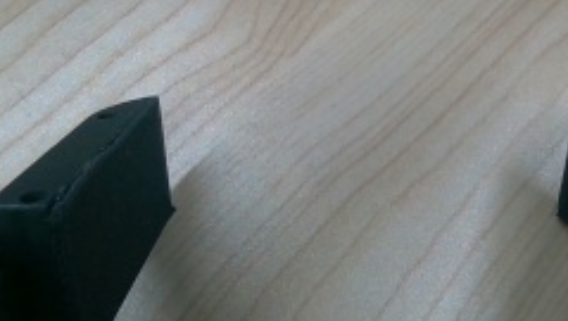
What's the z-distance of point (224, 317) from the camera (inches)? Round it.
approximately 4 inches
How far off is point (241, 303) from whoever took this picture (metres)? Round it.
approximately 0.10 metres
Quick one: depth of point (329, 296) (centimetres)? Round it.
approximately 10 centimetres
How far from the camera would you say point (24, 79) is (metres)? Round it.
approximately 0.12 metres
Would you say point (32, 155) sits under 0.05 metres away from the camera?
nope
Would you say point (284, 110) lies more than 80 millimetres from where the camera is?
yep
